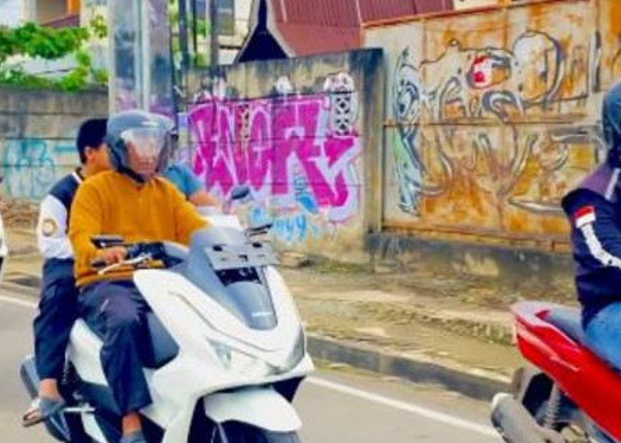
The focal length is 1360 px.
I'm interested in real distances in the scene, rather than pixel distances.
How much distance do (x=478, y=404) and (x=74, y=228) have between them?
3488 millimetres

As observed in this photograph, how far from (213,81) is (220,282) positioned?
40.6ft

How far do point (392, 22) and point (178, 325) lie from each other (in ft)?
32.0

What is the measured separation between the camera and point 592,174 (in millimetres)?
4916

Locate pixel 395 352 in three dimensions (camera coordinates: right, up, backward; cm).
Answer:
(62, -95, -985)

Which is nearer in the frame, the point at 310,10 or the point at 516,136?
the point at 516,136

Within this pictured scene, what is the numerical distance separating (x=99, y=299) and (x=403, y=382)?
388 centimetres

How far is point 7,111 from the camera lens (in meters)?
24.9

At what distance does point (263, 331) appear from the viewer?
17.3 ft

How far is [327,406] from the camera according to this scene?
8.31 m

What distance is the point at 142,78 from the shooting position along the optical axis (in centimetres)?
1584

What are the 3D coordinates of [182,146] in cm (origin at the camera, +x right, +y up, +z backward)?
(-162, 95, -1733)

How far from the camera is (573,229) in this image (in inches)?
191

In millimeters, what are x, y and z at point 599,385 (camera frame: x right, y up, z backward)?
(1038, -589, -4830)

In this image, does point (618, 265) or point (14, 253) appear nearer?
point (618, 265)

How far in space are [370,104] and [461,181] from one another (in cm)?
165

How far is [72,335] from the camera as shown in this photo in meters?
6.16

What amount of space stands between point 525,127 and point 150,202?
7201 millimetres

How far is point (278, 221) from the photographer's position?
16.3m

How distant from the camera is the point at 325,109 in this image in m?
15.4

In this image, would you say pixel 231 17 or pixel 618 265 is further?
pixel 231 17

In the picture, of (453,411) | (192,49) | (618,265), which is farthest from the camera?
(192,49)

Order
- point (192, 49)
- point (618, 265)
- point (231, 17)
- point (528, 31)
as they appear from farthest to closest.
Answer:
point (231, 17)
point (192, 49)
point (528, 31)
point (618, 265)
